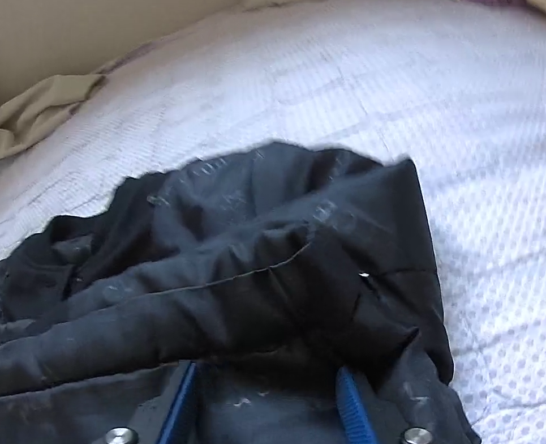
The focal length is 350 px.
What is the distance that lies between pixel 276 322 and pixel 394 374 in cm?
4.5

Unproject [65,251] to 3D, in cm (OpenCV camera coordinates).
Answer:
(-19.2, 2.1, 28.4)

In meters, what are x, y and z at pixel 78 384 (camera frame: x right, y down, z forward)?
(-0.073, 0.058, 0.106)

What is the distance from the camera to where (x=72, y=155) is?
475 millimetres

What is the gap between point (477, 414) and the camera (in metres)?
0.116

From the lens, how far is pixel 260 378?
0.356ft

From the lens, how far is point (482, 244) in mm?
166

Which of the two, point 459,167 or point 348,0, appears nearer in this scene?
point 459,167

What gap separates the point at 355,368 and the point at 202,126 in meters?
0.319

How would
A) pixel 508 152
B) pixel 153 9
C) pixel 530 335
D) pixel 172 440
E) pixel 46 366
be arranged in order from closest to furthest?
pixel 172 440 < pixel 46 366 < pixel 530 335 < pixel 508 152 < pixel 153 9

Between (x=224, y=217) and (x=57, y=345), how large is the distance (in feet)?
0.394

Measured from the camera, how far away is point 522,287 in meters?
0.142

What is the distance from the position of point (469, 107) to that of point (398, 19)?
0.246 meters

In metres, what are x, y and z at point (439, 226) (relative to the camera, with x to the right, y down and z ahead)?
(0.095, 0.000, 0.186)

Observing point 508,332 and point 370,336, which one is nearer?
point 370,336

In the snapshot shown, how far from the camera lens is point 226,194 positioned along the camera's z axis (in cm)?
21.5

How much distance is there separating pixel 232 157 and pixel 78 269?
164 millimetres

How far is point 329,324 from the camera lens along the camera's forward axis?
105mm

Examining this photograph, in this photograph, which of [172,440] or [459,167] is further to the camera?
[459,167]

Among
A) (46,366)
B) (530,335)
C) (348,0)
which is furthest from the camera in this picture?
(348,0)

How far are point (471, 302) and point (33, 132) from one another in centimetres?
82.7

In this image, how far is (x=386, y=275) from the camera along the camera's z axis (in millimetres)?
119

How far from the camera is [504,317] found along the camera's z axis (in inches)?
5.41
